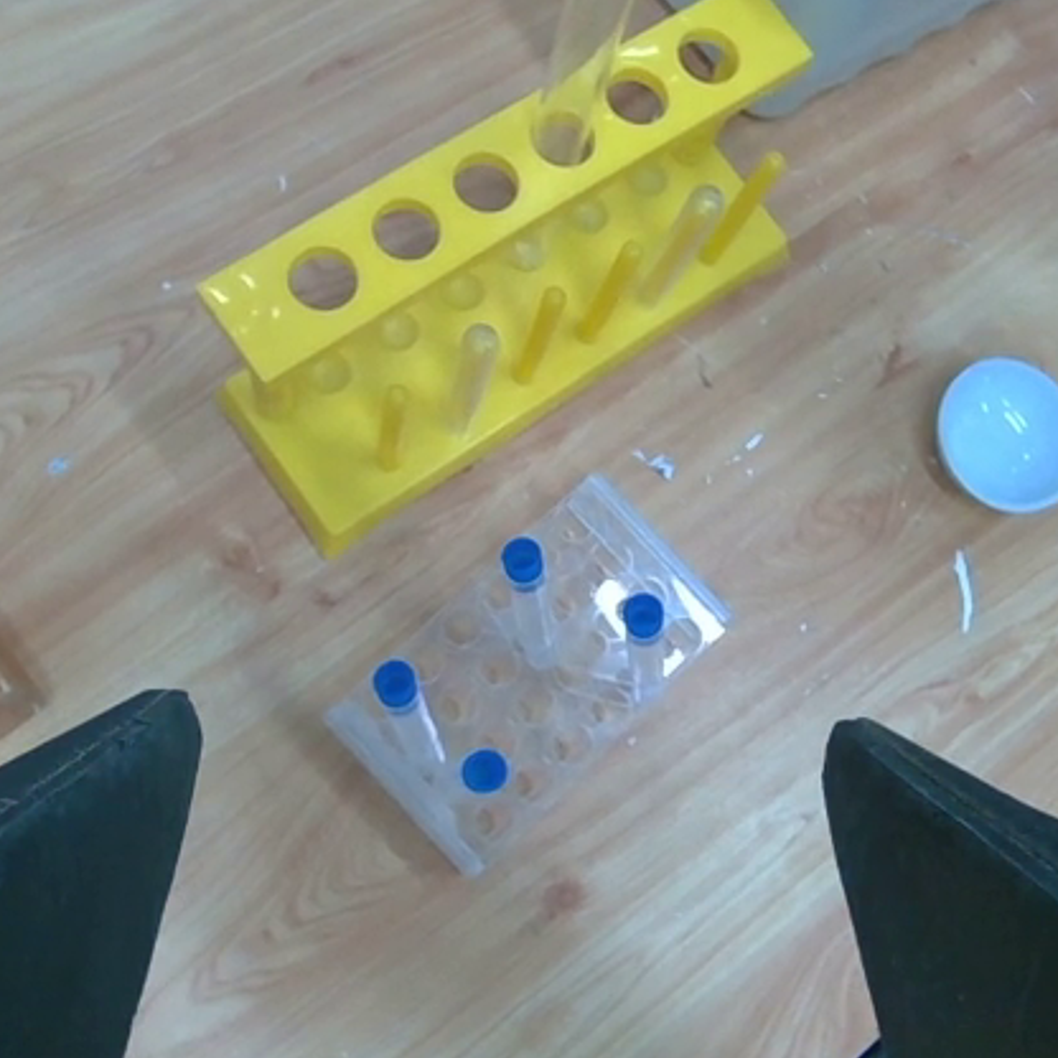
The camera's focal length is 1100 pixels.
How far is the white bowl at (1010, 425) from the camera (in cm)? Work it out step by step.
Actual size ≈ 6.4 cm
Edges: (1012, 359), (1012, 512)
Size in the image = 512 - 359 = 153 px
Distance = focal length · actual size / size in the image = 1100 · 6.4 / 153 = 46.0 cm
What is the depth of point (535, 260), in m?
0.439
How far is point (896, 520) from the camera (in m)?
0.455
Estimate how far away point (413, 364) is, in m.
0.424
